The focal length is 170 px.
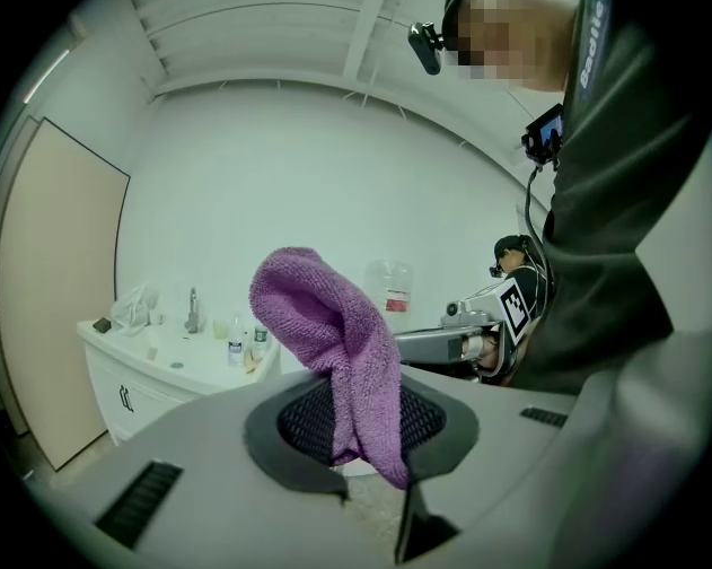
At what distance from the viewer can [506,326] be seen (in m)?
0.149

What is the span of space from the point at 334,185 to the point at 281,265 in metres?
1.130

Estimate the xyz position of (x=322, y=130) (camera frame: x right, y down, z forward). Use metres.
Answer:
(-0.250, -1.132, 0.980)

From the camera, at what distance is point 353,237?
103.6 centimetres

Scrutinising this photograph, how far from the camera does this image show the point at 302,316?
85 mm

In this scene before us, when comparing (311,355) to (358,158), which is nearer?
(311,355)

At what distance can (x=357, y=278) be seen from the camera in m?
1.040

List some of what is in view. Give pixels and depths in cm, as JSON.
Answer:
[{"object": "cloth", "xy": [322, 322], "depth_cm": 8.7}]

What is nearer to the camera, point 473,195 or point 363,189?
point 363,189

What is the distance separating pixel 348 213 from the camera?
102.9 centimetres

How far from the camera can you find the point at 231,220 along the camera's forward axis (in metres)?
0.861

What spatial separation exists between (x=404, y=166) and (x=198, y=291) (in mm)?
1670

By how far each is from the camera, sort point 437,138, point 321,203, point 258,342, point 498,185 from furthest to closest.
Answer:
point 498,185 → point 437,138 → point 321,203 → point 258,342

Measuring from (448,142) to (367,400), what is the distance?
2.082 m

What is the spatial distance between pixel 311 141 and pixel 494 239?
182.3 cm

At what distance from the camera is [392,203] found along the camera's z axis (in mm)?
1103

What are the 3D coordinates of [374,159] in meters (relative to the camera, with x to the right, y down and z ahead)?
(0.131, -0.913, 1.073)

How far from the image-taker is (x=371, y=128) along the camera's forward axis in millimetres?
1071
